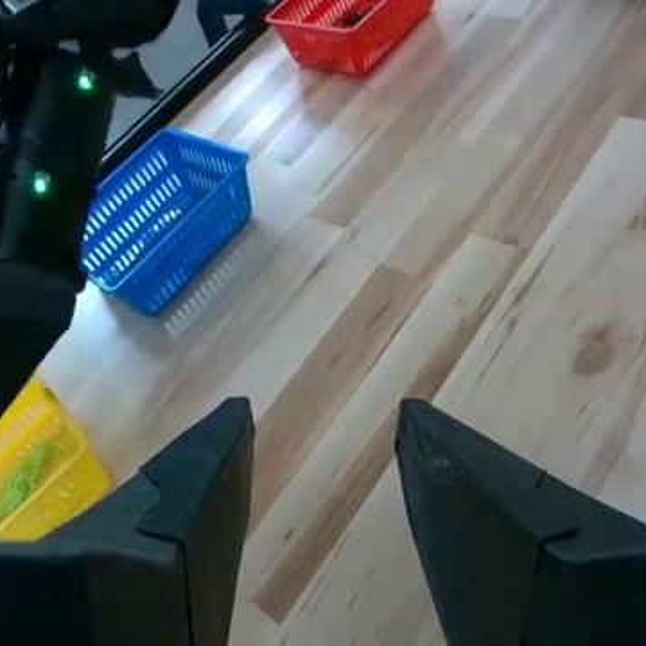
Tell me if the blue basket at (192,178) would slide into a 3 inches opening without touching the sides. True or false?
False.

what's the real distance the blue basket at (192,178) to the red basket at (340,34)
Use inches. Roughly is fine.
I'd say 7 inches.

